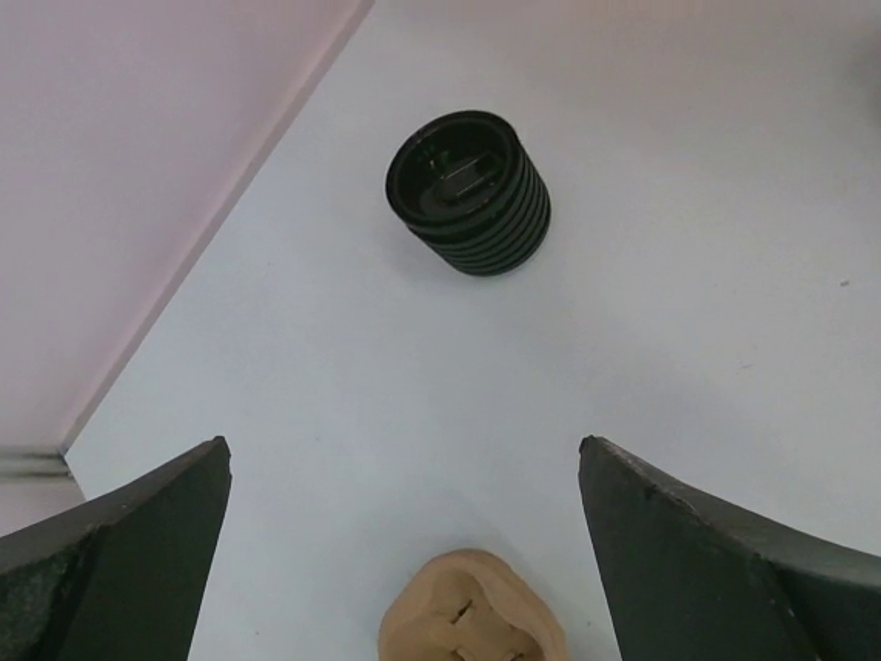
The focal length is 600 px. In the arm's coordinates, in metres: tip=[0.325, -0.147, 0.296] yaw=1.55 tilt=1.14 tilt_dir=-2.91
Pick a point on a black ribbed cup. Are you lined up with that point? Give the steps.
Black ribbed cup: pixel (467, 188)
Spot straight below the gripper: (614, 474)
Gap right in the picture ≈ -0.067 m
Gap up in the picture ≈ 0.186 m
Picture right, in the arm's axes = (cos(yaw), sin(yaw)) = (cos(1.55), sin(1.55)) = (0.021, 1.000)
Picture up, in the arm's axes = (-sin(yaw), cos(yaw)) = (-1.000, 0.021)
Move = gap right × picture right + gap up × picture up = -0.067 × (0.021, 1.000) + 0.186 × (-1.000, 0.021) = (-0.187, -0.063) m
Goal = tip + move = (0.325, -0.147) + (-0.187, -0.063) = (0.138, -0.210) m
Length of the move = √((-0.187)² + (-0.063)²) = 0.197 m
Lined up (within 0.02 m)? 0.197 ≥ 0.02, so no
